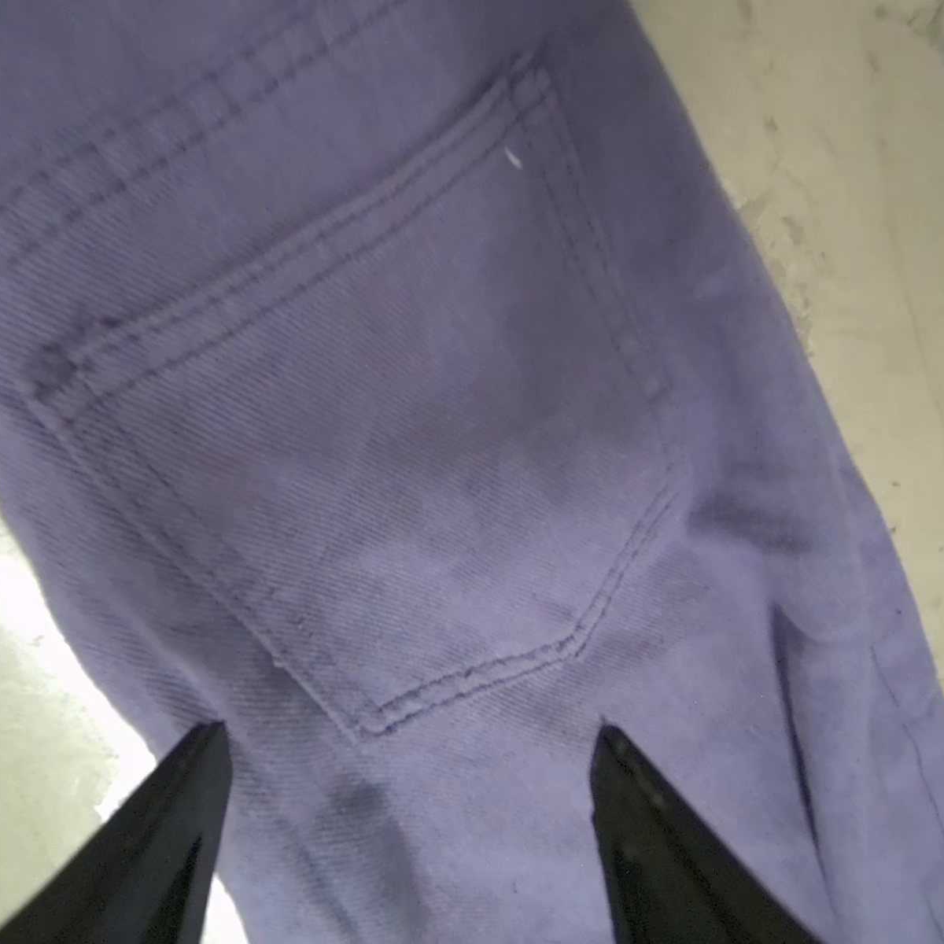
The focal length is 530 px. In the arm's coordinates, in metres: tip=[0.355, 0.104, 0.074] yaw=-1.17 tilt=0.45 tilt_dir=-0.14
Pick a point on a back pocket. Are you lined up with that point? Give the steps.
Back pocket: at (374, 449)
Spot straight below the gripper: (376, 681)
Gap right in the picture ≈ 0.000 m
Gap up in the picture ≈ 0.051 m
Picture right, in the arm's axes = (cos(yaw), sin(yaw)) = (cos(-1.17), sin(-1.17)) = (0.390, -0.921)
Picture up, in the arm's axes = (-sin(yaw), cos(yaw)) = (0.921, 0.390)
Move = gap right × picture right + gap up × picture up = 0.000 × (0.390, -0.921) + 0.051 × (0.921, 0.390) = (0.047, 0.020) m
Target = tip + move = (0.355, 0.104) + (0.047, 0.020) = (0.402, 0.124) m
Length of the move = √(0.047² + 0.020²) = 0.051 m
Lined up (within 0.02 m)? 0.051 ≥ 0.02, so no
